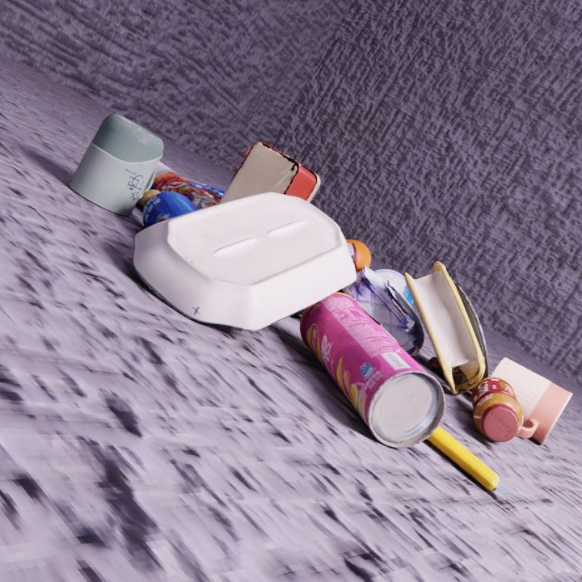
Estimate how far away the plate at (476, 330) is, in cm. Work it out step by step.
Edge pixels: (459, 285), (485, 378)
True size ≈ 14.4 cm
Size in the image = sqrt((485 - 459)^2 + (378 - 285)^2) = 97 px
Focal length ≈ 740 px
Distance from the camera = focal length * true size / size in the image = 740 * 14.4 / 97 = 109.9 cm
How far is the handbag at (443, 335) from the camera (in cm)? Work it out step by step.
Edge pixels: (432, 267), (477, 385)
True size ≈ 17.5 cm
Size in the image = sqrt((477 - 432)^2 + (385 - 267)^2) = 126 px
Distance from the camera = focal length * true size / size in the image = 740 * 17.5 / 126 = 102.8 cm
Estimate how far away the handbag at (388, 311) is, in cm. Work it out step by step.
Edge pixels: (357, 273), (424, 337)
True size ≈ 13.9 cm
Size in the image = sqrt((424 - 357)^2 + (337 - 273)^2) = 93 px
Distance from the camera = focal length * true size / size in the image = 740 * 13.9 / 93 = 110.6 cm
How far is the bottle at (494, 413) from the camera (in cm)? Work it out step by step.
Edge pixels: (497, 377), (497, 442)
True size ≈ 7.9 cm
Size in the image = 442 - 377 = 65 px
Distance from the camera = focal length * true size / size in the image = 740 * 7.9 / 65 = 89.9 cm
